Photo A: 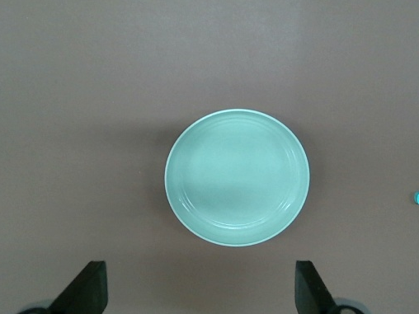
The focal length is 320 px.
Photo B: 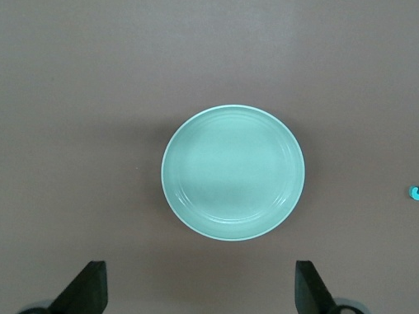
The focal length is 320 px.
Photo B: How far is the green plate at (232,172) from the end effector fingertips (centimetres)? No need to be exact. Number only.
30

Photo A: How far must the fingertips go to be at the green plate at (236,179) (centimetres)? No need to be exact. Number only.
30

